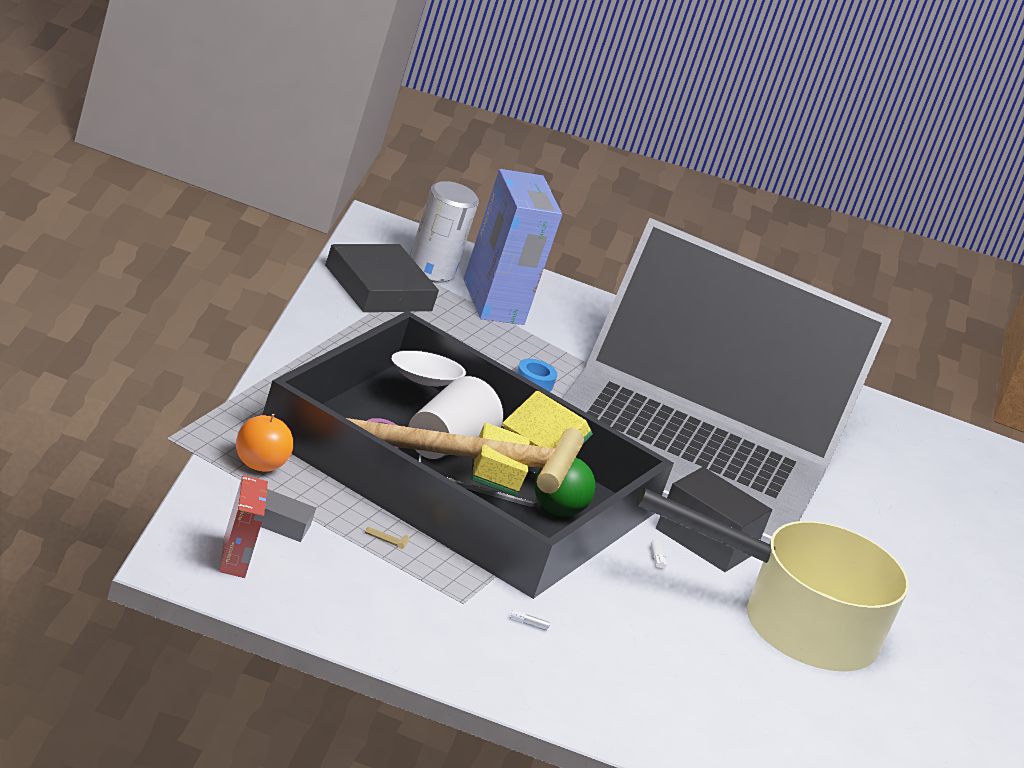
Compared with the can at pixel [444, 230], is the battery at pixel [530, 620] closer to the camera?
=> yes
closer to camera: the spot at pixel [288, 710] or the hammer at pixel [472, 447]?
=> hammer at pixel [472, 447]
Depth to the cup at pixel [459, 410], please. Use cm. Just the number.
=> 375
